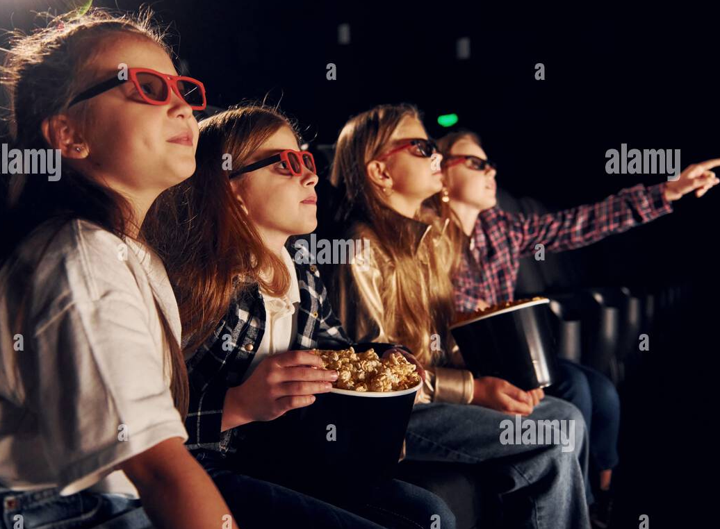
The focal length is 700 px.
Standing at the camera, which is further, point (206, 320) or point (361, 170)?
point (361, 170)

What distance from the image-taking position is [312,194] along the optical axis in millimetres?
885

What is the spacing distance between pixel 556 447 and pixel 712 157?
1.30 m

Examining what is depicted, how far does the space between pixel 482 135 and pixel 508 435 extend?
1246 millimetres

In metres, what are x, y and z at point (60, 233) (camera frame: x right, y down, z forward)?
(-0.27, -0.03, 0.62)

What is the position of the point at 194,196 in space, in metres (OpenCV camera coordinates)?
(-0.20, -0.08, 0.82)

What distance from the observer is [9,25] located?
95 cm

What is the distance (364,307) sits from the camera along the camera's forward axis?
1.04 metres

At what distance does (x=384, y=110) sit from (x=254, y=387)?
602mm

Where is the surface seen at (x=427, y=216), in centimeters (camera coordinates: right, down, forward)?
(12, -8, 126)

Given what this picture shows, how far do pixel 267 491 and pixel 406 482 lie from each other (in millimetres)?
202

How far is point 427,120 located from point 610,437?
92 centimetres

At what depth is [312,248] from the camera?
1067 mm

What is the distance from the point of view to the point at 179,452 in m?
0.56

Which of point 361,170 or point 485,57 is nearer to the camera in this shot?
point 361,170

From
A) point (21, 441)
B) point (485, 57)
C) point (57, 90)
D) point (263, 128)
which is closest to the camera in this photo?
point (21, 441)

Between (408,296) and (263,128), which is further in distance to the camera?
(408,296)

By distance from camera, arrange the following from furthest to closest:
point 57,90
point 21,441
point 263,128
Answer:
point 263,128
point 57,90
point 21,441

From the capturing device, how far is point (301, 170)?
0.87m

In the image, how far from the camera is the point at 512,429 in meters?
1.06

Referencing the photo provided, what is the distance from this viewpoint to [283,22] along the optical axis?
1.27 m

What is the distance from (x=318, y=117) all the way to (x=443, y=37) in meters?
0.68

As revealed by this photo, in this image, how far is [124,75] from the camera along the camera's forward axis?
70 centimetres
